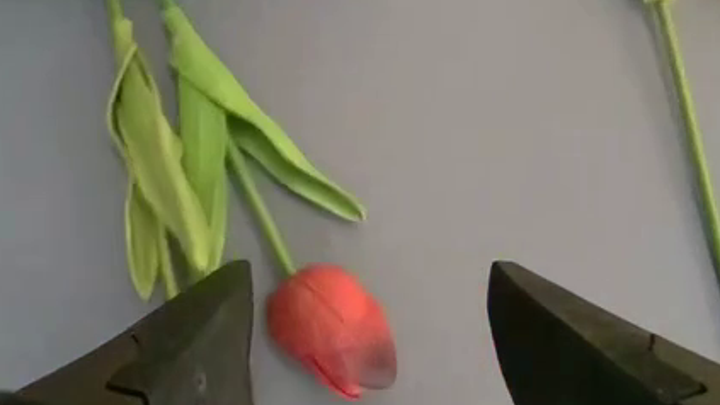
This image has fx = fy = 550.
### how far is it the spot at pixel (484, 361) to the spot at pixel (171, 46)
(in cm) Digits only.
16.9

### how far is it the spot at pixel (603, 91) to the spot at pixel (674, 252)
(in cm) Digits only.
7.0

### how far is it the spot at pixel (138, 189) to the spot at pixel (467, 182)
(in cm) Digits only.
12.4

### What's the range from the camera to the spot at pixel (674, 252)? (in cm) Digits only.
22.3

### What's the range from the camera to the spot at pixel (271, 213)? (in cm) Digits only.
20.6

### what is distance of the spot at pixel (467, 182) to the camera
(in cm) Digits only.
21.7

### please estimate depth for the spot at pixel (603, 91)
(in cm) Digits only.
23.1

